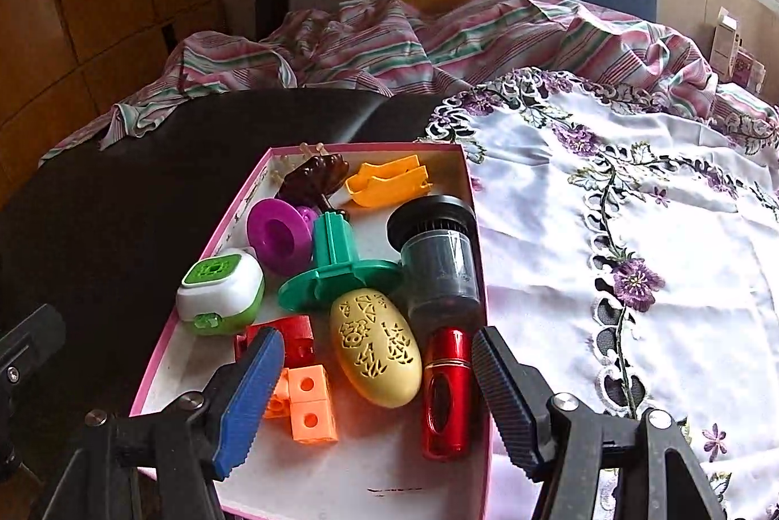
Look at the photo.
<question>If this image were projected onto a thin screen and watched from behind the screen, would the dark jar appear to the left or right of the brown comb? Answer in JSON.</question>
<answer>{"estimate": "left"}</answer>
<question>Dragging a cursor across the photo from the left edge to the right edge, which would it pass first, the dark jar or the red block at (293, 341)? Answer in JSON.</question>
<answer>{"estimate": "the red block"}</answer>
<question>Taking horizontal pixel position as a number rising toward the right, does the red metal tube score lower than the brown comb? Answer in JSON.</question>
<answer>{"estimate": "no"}</answer>
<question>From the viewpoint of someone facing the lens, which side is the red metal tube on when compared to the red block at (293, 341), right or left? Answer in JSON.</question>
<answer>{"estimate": "left"}</answer>
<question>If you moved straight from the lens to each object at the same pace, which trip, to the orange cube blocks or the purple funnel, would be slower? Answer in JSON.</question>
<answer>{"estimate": "the purple funnel"}</answer>
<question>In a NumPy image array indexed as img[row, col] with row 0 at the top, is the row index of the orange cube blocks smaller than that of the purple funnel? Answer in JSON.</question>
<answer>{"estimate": "no"}</answer>
